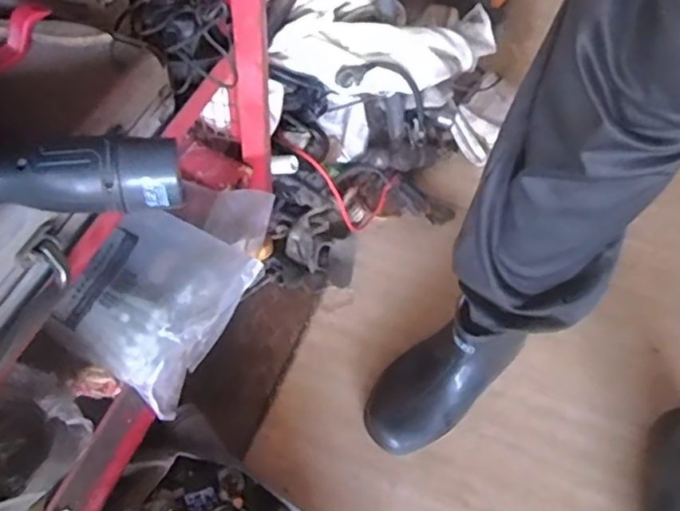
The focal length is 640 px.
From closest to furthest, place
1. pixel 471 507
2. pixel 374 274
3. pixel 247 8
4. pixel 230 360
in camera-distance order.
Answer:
pixel 247 8
pixel 471 507
pixel 230 360
pixel 374 274

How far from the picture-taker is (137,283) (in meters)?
0.62

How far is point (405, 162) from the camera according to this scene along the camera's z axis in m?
0.93

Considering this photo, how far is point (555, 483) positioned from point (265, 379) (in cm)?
35.6

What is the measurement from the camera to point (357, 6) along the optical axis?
0.92 metres

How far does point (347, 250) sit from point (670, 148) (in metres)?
0.45

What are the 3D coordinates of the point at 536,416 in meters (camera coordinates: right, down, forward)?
(0.234, 0.191, 0.760)

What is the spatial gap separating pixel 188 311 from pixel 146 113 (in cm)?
18.6

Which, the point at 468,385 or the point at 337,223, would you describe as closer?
the point at 468,385

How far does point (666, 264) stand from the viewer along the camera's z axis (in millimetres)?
941

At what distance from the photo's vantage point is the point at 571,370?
79.5 cm

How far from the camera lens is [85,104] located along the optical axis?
46.5cm

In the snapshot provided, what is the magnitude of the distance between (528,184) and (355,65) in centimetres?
40.5

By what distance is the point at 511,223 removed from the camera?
636 millimetres

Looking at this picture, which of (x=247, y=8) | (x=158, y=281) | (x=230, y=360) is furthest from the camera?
(x=230, y=360)

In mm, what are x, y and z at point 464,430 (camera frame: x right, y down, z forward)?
(145, 204, 745)

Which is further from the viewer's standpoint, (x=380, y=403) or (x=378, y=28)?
(x=378, y=28)

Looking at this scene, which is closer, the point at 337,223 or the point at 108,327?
the point at 108,327

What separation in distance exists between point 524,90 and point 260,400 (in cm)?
45.2

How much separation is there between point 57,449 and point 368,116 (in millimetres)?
592

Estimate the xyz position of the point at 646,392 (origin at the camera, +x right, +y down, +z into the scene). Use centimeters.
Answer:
(38.6, 17.2, 80.5)

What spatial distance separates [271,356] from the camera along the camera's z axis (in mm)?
795

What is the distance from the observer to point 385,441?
717mm
